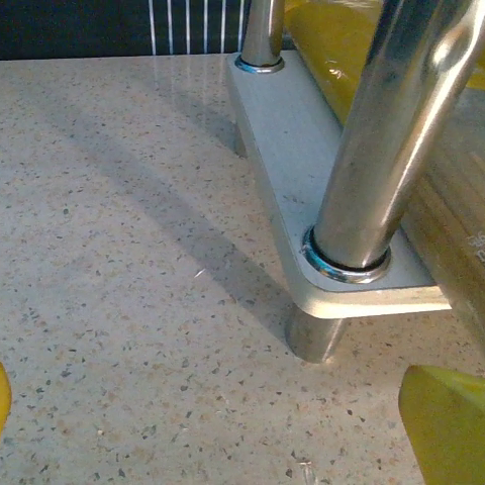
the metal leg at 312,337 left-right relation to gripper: right
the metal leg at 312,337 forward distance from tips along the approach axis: 6 cm
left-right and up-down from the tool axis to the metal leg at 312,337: right 5 cm / down 4 cm
